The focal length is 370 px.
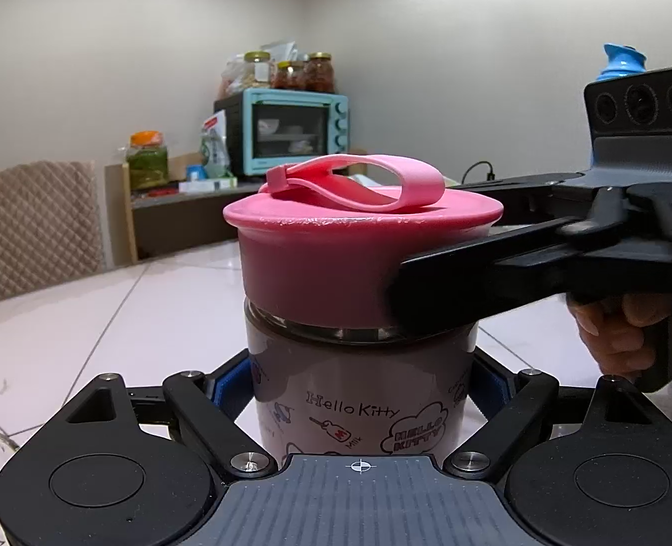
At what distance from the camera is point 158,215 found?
119.0 cm

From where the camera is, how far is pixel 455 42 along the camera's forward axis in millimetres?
1011

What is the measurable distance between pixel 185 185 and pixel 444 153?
82.5 cm

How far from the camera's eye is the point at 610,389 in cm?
7.4

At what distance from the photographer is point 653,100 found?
0.110 metres

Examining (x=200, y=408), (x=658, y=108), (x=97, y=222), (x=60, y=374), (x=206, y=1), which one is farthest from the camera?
(x=206, y=1)

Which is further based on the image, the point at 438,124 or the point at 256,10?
the point at 256,10

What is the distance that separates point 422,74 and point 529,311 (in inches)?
41.23

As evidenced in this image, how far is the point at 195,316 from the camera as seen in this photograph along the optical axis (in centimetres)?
37.8

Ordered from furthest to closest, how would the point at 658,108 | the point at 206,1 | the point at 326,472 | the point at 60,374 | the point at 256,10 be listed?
the point at 256,10
the point at 206,1
the point at 60,374
the point at 658,108
the point at 326,472

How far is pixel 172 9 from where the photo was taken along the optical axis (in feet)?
3.471

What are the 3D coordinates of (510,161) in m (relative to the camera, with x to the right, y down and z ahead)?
(0.515, -0.330, 0.998)

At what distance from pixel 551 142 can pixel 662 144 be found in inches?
37.72

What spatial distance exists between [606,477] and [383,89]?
1.405 metres

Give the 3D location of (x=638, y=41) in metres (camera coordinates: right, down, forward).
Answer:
(0.792, -0.618, 0.605)

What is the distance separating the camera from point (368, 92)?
51.40 inches

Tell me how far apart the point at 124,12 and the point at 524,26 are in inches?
52.91

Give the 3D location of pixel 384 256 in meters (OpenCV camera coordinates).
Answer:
(0.011, -0.004, 0.086)

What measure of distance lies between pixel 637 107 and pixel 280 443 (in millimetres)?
205

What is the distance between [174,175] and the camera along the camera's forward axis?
4.140ft

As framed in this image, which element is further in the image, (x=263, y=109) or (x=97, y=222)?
(x=263, y=109)

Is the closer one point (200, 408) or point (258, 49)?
point (200, 408)

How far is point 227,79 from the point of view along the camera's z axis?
1.216 m
